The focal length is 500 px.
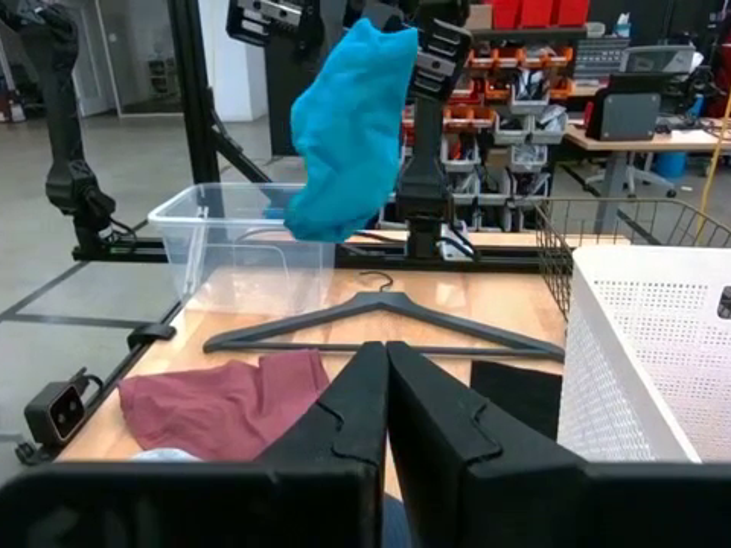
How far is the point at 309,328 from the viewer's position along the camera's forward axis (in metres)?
0.680

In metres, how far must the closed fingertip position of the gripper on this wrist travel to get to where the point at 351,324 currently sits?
0.583

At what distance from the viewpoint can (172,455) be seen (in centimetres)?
43.8

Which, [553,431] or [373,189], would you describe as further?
[553,431]

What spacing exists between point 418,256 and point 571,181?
385.8cm

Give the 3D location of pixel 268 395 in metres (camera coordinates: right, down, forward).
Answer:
(-0.106, 0.132, 0.528)

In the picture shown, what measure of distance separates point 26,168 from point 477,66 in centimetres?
490.8

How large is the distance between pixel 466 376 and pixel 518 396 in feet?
0.210

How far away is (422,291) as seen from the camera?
30.73 inches

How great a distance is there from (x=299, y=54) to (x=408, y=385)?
0.360 m

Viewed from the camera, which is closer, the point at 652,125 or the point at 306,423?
the point at 306,423

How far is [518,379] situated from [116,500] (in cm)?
57.5

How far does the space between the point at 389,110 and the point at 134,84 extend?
650.0 cm

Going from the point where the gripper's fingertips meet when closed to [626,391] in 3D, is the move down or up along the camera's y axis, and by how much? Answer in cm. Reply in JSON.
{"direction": "down", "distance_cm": 3.6}

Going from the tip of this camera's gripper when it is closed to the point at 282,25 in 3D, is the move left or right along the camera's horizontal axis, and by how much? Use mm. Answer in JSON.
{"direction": "left", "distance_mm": 67}

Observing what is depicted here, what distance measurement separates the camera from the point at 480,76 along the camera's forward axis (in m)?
2.346

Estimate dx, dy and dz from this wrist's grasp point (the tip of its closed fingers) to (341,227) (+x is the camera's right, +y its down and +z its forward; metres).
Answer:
(-0.019, -0.049, 0.200)

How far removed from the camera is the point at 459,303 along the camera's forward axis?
0.743m

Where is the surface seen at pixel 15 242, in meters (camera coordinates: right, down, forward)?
(-2.499, -0.225, 3.337)

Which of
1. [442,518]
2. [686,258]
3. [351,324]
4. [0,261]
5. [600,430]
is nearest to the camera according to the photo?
[442,518]

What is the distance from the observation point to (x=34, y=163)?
16.494ft

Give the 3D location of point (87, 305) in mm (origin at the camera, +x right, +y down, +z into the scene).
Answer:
(-1527, 171, 2593)

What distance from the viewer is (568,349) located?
37.2 centimetres

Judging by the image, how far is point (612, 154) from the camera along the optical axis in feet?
8.267

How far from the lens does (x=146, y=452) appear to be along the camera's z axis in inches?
18.19

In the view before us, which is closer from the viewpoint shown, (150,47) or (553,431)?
(553,431)

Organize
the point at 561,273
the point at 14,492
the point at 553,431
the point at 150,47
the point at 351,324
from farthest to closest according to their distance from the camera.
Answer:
the point at 150,47 > the point at 561,273 > the point at 351,324 > the point at 553,431 > the point at 14,492
